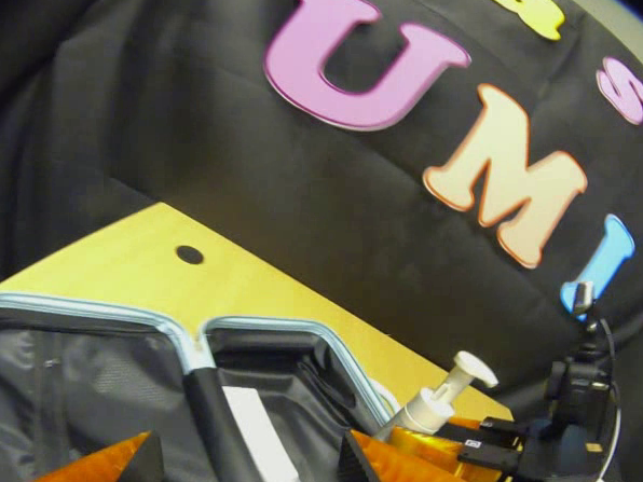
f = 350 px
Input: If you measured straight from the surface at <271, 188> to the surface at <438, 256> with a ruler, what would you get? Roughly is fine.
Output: around 37 centimeters
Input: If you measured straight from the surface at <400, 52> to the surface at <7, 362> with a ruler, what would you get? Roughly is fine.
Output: around 74 centimeters
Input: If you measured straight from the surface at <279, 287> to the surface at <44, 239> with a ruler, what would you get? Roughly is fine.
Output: around 63 centimeters
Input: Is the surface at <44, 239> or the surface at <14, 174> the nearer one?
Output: the surface at <14, 174>
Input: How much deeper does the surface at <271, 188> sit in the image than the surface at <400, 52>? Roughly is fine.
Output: around 14 centimeters
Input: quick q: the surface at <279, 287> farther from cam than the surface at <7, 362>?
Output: yes
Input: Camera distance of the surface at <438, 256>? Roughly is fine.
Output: around 69 centimeters
